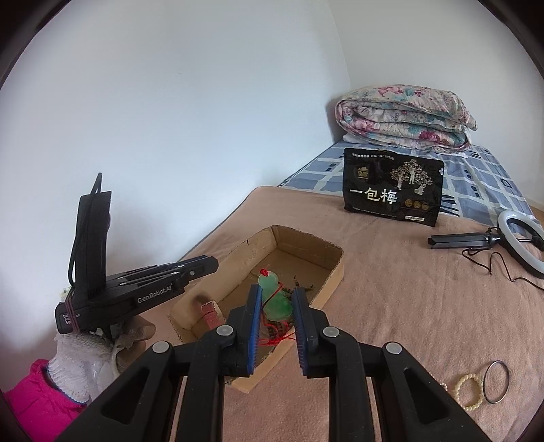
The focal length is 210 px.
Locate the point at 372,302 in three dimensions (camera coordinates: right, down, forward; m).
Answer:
(0.157, 0.104, 0.294)

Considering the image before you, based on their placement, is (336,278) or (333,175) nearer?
(336,278)

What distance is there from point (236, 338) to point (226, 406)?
24.5 cm

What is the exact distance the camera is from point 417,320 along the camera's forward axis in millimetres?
242

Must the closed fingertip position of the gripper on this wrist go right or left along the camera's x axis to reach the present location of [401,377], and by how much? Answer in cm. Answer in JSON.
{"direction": "right", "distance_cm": 3.9}

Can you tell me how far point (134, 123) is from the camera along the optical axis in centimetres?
32.9

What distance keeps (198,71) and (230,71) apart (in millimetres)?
111

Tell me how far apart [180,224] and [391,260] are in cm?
48.6

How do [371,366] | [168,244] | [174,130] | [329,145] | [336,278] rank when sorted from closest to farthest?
[371,366] → [336,278] → [174,130] → [168,244] → [329,145]

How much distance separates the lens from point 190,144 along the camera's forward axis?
1.505ft

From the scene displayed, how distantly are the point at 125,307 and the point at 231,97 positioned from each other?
59.8 centimetres

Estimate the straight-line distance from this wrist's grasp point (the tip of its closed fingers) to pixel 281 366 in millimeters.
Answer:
189

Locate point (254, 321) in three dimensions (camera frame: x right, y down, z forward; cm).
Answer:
(-0.8, 3.6, 8.4)

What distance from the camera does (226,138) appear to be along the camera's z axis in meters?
0.536

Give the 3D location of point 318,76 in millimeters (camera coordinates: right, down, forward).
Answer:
(225, -805, 812)

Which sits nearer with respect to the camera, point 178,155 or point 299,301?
point 299,301

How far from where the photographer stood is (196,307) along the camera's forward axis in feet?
1.076

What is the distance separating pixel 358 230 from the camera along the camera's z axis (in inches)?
17.15

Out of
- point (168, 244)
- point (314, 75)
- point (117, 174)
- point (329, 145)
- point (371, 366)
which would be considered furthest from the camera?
point (329, 145)

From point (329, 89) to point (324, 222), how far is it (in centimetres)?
91.4

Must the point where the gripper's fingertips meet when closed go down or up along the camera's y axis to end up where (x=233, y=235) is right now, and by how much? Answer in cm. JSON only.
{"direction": "up", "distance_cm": 3.8}

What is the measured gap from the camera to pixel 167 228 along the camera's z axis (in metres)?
0.466

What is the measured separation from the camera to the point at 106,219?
4.85 inches

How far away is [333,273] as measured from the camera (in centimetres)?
28.3

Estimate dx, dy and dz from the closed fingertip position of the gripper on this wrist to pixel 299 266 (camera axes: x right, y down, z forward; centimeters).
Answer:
(4.7, 2.0, 25.9)

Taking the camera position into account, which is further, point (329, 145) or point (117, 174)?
point (329, 145)

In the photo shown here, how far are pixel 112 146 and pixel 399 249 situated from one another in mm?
625
